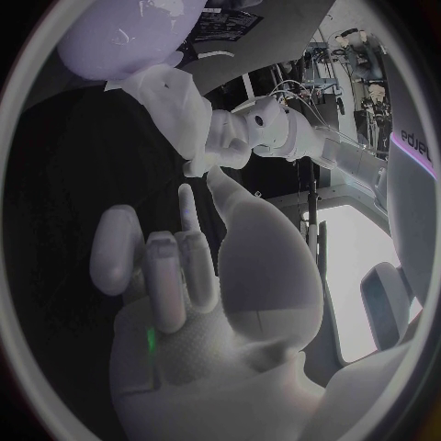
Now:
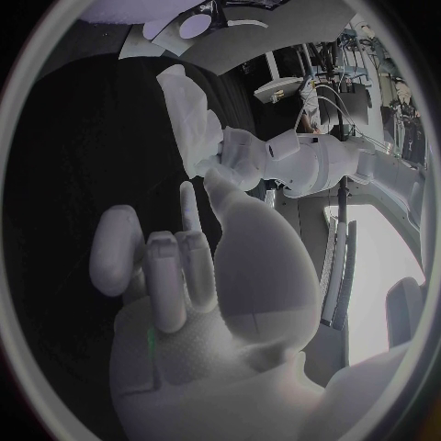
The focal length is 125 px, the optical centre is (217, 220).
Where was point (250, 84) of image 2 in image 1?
[228, 102]
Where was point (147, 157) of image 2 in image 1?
[129, 178]
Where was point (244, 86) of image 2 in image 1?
[223, 105]
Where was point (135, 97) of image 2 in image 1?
[118, 121]
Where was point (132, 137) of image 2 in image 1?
[115, 159]
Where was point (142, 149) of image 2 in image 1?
[125, 170]
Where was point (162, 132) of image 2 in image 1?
[142, 154]
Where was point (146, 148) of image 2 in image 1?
[128, 169]
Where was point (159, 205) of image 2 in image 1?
[140, 223]
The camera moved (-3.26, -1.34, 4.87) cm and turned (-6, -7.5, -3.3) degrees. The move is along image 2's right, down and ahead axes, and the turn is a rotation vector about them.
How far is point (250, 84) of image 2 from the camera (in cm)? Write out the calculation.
Match in image 1: (228, 102)
Lens distortion: too large to triangulate
Depth by eye: about 173.6 cm
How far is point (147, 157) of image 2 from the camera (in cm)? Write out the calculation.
Match in image 1: (129, 178)
Lens distortion: too large to triangulate
Depth by eye: about 50.1 cm
